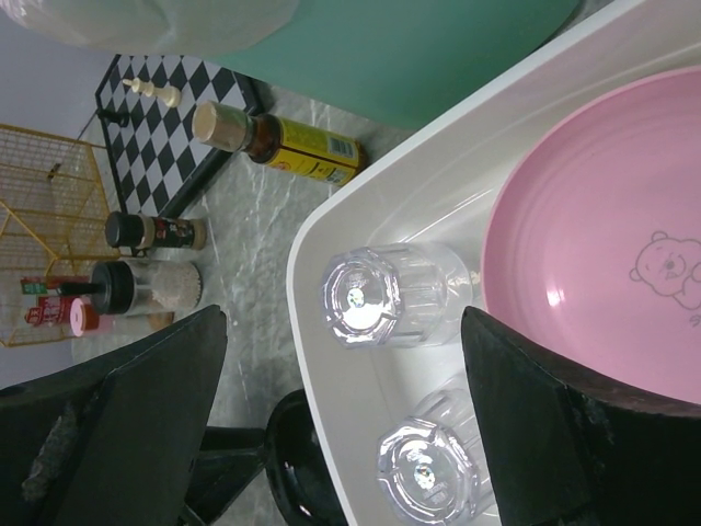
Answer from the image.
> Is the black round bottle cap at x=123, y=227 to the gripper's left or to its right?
Left.
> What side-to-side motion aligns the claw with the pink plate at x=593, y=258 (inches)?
Best guess: 5.7 inches right.
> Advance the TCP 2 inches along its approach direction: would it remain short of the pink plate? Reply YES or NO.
YES
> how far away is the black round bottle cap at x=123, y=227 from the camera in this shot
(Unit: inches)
Maybe 18.2 inches.
